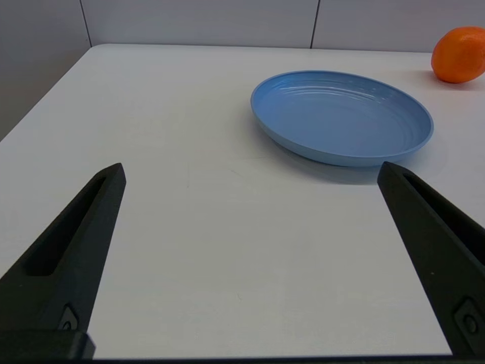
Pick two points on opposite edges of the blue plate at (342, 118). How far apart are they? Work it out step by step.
Physical span ≈ 19.3 cm
Edge pixels: (251, 107), (433, 131)
Apparent span = sqrt((433 - 251)^2 + (131 - 107)^2) = 184 px
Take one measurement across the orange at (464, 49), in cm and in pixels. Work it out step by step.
Physical span ≈ 7.6 cm
Edge pixels: (464, 26), (464, 82)
Apparent span = 82 - 26 = 56 px
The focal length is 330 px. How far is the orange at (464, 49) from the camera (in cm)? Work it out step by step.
Depth = focal length * physical span / apparent span = 330 * 7.6 / 56 = 44.8 cm
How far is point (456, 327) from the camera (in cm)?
7.9
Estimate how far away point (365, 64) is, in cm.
54.2
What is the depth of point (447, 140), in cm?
37.5
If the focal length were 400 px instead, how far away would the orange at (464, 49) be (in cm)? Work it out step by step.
Depth = focal length * physical span / apparent span = 400 * 7.6 / 56 = 54.3 cm
